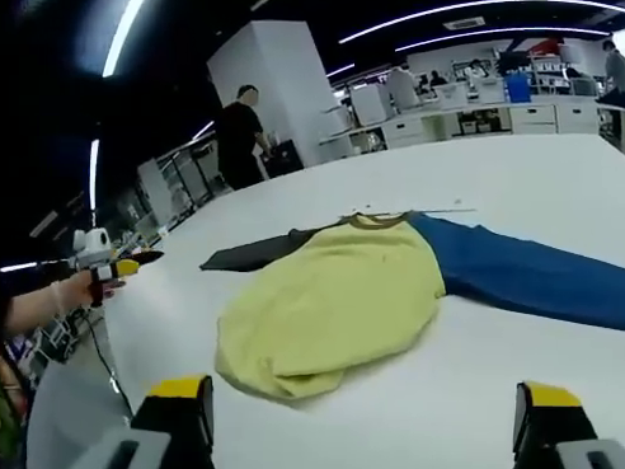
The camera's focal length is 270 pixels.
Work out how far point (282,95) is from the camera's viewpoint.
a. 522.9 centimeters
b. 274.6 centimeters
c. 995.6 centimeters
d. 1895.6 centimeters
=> b
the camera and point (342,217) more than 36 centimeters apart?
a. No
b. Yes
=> b
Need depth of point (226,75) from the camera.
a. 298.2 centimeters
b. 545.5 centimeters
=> a
